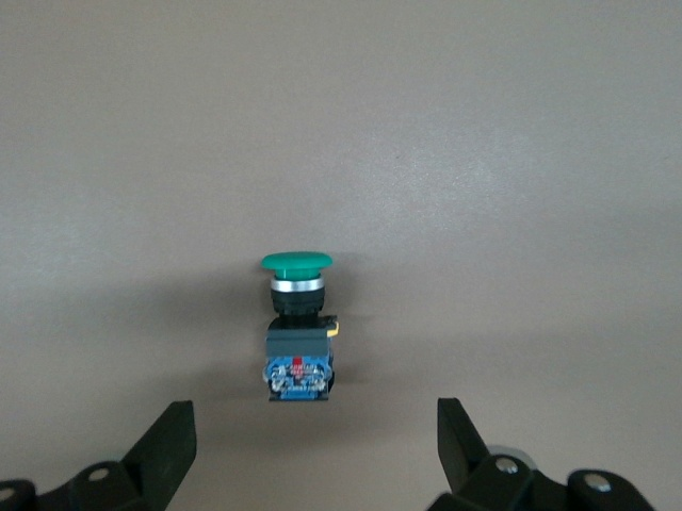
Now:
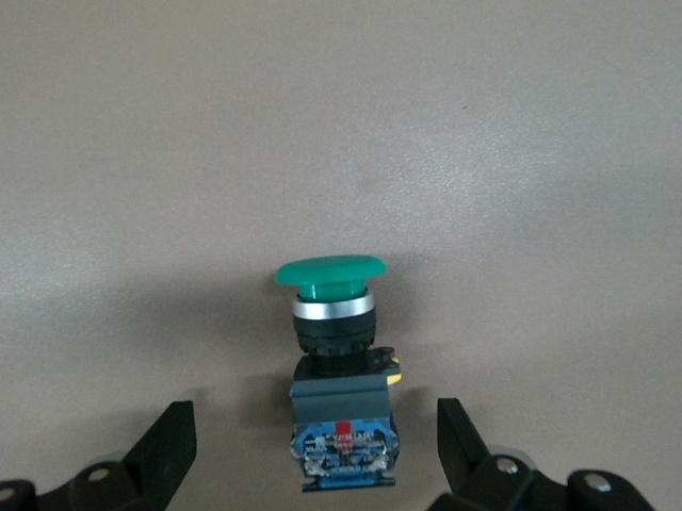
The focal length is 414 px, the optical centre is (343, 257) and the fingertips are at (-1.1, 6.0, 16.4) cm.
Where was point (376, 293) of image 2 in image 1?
[327, 278]
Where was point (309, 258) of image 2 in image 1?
[285, 251]
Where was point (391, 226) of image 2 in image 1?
[342, 234]
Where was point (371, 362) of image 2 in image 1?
[319, 322]
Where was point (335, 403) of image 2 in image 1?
[294, 345]
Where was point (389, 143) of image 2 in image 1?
[344, 178]
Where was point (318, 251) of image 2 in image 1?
[291, 248]
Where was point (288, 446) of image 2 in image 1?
[261, 372]
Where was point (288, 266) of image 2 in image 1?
[270, 256]
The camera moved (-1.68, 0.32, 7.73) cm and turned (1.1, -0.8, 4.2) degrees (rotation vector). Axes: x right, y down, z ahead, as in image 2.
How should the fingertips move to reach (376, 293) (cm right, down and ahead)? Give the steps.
Same point in image 1: (327, 278)
Lens distortion: small
With the camera's turn undone = (327, 278) rotated by (-1.1, 0.8, -4.2) degrees = (335, 287)
Shift in x = 335 - 376 = -41 px
Pixels from centre = 335 - 343 = -8 px
Depth = (focal length × move right - pixels from centre × move ahead) / shift = (414 × (-1.68) - (-8) × 7.73) / (-41) = (-695.52 - (-61.84)) / (-41) = -633.68 / (-41) = 15.5 cm
Right of the camera = (x - centre x) × depth / focal length = (376 - 343) × 15.5 / 414 = 1.2 cm
Down from the camera = (y - centre y) × depth / focal length = (293 - 257) × 15.5 / 414 = 1.3 cm
From the fingertips = (right, down, depth) - fingertips = (1.2, 1.3, 15.5) - (-1.1, 6.0, 16.4) = (2.3, -4.7, -0.9) cm
If I closed now, would that point be between the fingertips? no
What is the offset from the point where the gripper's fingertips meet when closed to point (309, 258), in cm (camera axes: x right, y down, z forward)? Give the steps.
Same point in image 1: (285, 251)
Lens distortion: small
With the camera's turn undone = (285, 251) rotated by (-1.1, 0.8, -4.2) degrees = (291, 263)
Shift in x = 291 - 309 = -18 px
Pixels from centre = 291 - 343 = -52 px
Depth = (focal length × move right - pixels from centre × move ahead) / shift = (414 × (-1.68) - (-52) × 7.73) / (-18) = (-695.52 - (-401.96)) / (-18) = -293.56 / (-18) = 16.3 cm
Right of the camera = (x - centre x) × depth / focal length = (309 - 343) × 16.3 / 414 = -1.3 cm
Down from the camera = (y - centre y) × depth / focal length = (258 - 257) × 16.3 / 414 = 0.0 cm
From the fingertips = (right, down, depth) - fingertips = (-1.3, 0.0, 16.3) - (-1.1, 6.0, 16.4) = (-0.2, -6.0, -0.1) cm
If I closed now, would that point be between the fingertips? no
